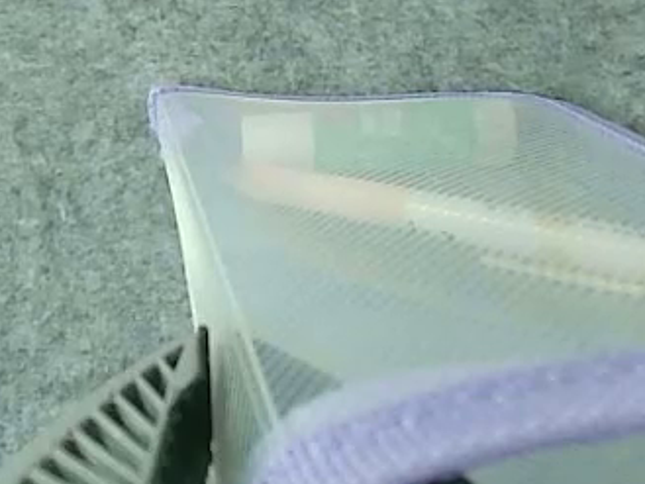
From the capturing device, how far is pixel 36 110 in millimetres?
293

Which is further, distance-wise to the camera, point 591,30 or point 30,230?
point 591,30

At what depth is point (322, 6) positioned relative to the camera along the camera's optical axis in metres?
0.306

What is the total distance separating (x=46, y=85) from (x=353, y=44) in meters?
0.106

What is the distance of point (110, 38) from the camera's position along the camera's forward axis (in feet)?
0.987

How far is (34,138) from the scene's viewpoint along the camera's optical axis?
290mm

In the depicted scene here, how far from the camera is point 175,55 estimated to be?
0.300 metres

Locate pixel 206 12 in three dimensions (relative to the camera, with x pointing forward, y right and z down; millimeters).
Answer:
(304, -40, -80)

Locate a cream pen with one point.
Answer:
(500, 226)

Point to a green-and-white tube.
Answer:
(383, 130)

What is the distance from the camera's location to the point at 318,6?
0.306 meters

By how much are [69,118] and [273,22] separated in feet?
0.253

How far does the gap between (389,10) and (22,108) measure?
130mm

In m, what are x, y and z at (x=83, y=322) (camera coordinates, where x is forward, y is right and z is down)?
(0.273, -0.074, 0.025)

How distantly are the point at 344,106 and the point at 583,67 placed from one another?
3.22 inches

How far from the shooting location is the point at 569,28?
30.4cm

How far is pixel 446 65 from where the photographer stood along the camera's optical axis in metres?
0.300

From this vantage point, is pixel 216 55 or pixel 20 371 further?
pixel 216 55
